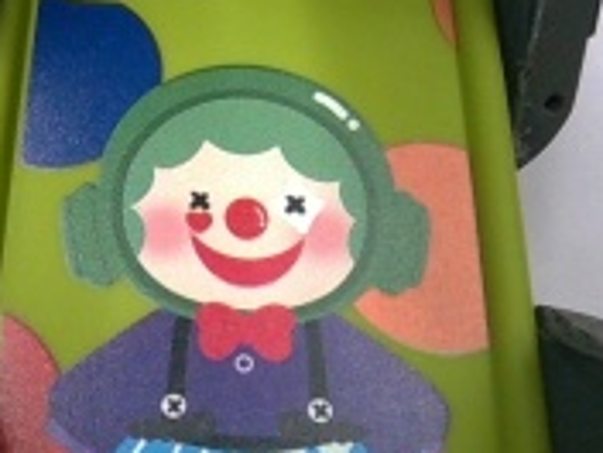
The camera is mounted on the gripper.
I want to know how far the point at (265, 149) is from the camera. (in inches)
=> ~3.7 inches
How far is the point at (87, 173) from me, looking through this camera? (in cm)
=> ~8.9 centimeters
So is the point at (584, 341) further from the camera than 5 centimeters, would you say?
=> yes
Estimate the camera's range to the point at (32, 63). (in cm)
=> ~9.5 centimeters
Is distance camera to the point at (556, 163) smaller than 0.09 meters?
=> no
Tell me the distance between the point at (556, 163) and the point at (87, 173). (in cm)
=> ~15.2 centimeters
